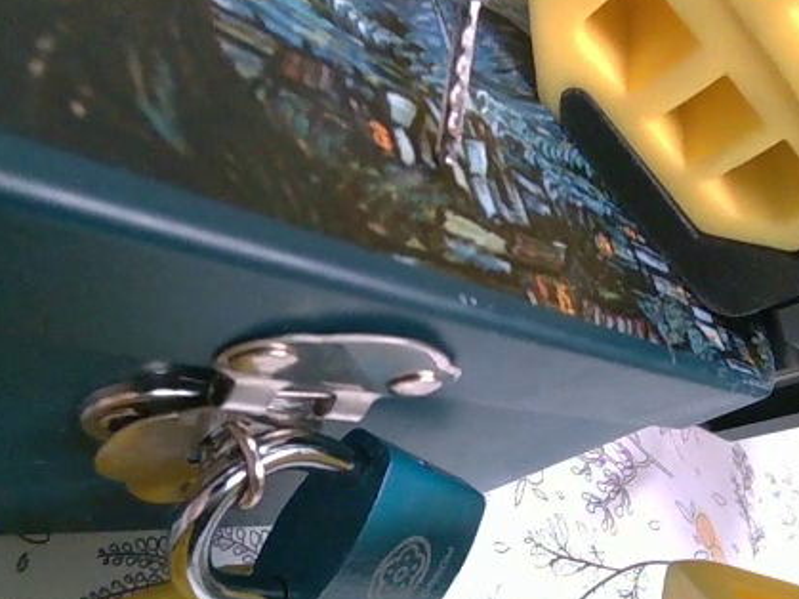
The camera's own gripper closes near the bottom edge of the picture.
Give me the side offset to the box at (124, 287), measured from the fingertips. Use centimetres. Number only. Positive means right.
-2.2

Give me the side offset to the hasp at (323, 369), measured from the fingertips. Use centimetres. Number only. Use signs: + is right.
-1.2

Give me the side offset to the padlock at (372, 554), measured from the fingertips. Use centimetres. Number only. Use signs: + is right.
-1.0

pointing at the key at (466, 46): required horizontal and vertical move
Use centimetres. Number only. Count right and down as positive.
-0.1, -6.5

